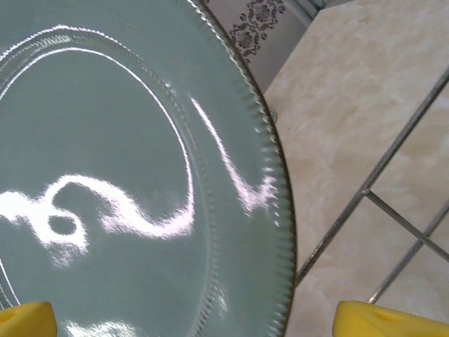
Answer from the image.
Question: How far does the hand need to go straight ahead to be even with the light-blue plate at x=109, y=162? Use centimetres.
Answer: 5.3 centimetres

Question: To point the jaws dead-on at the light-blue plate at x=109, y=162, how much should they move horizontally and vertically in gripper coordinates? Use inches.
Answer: left by 1.3 inches, then up by 1.2 inches

